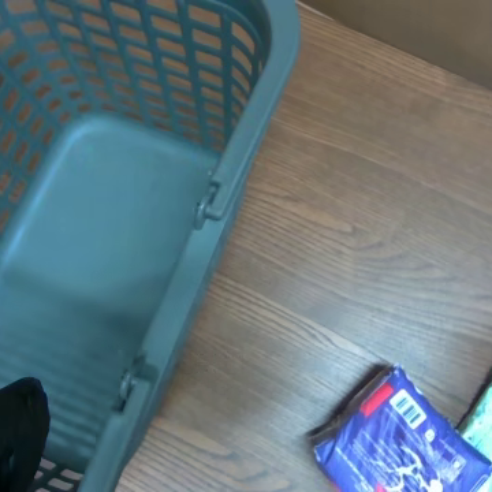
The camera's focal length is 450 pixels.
Input: what sideways move puts the gripper in line with the barcode at (402,402)?
Output: 12.5 cm to the right
Input: How far does the TCP still need to travel forward to reach the level of the barcode at (402,402)?
Output: 24.6 cm
